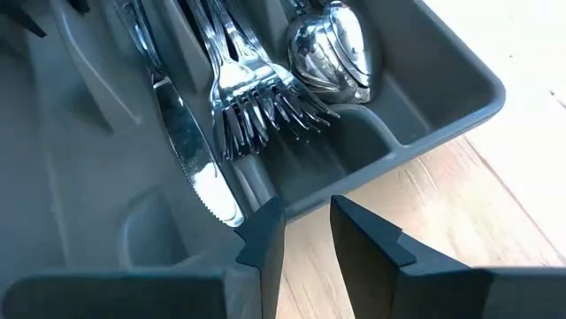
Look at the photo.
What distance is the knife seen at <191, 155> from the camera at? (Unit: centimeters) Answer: 16.6 cm
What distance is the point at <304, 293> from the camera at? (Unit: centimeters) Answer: 14.2 cm
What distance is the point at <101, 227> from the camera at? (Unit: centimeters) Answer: 15.6 cm
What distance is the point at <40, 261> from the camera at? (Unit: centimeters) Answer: 14.9 cm
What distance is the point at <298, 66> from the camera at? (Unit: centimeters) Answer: 16.3 cm
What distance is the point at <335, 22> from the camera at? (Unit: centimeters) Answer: 16.2 cm
